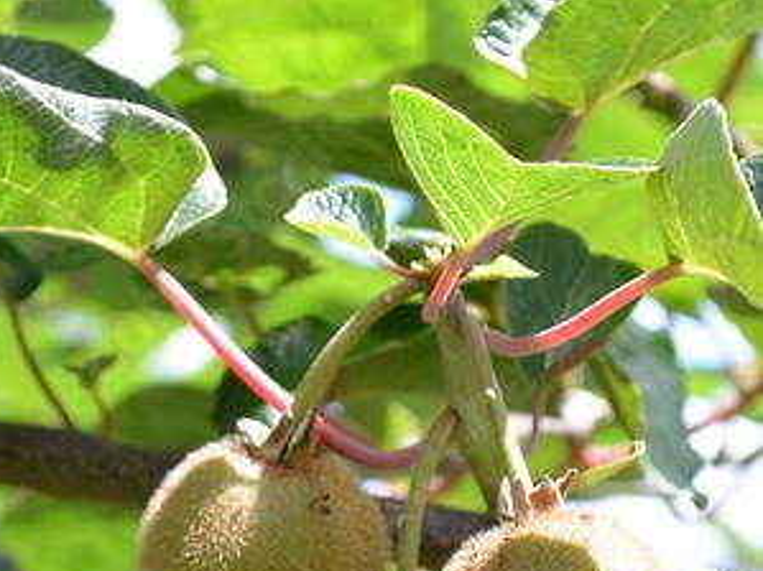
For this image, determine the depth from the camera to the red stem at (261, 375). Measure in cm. 58.6 cm
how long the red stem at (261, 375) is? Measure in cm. 6.8 cm
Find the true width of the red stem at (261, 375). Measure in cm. 0.4 cm
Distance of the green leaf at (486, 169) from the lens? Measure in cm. 53.2 cm
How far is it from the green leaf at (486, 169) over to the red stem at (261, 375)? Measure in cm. 7.7 cm
